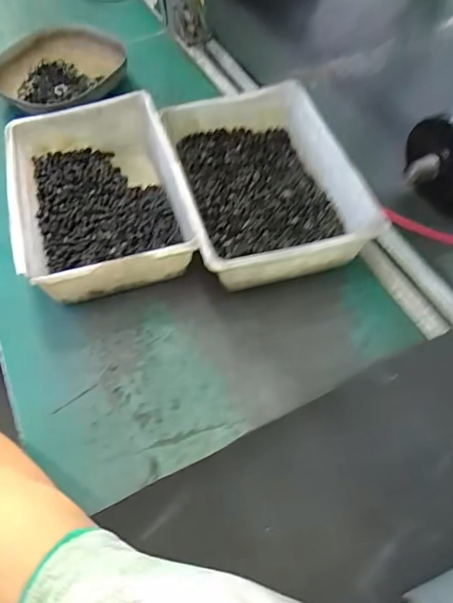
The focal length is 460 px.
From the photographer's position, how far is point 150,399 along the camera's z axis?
33.3 centimetres

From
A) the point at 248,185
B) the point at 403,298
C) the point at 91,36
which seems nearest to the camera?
the point at 403,298

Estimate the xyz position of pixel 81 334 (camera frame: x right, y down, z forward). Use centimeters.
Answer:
(-11.6, 2.7, 36.4)

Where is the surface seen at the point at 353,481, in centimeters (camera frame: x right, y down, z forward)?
(8.1, 11.5, 29.6)

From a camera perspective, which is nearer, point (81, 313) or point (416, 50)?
point (81, 313)

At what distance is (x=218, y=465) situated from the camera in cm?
30.1

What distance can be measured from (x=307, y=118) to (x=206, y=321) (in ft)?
0.715

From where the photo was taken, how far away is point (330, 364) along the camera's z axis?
0.341 meters

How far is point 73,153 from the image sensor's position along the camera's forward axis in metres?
0.455

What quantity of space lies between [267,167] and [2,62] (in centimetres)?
36.7

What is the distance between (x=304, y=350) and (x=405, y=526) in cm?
13.0

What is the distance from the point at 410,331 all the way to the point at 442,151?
0.522 feet

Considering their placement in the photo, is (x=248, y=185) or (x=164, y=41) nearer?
(x=248, y=185)

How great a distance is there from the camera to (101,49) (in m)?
0.555

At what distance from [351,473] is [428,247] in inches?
7.87

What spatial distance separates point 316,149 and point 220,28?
412mm

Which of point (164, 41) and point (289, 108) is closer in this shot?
point (289, 108)

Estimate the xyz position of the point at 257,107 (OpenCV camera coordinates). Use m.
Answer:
(0.030, -0.187, 0.441)

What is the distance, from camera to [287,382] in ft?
1.111

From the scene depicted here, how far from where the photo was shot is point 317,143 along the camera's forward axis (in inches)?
16.41

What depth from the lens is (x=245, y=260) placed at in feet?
1.063

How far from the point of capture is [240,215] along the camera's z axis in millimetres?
392

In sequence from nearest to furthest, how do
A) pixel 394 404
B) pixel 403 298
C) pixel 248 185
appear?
pixel 394 404 < pixel 403 298 < pixel 248 185
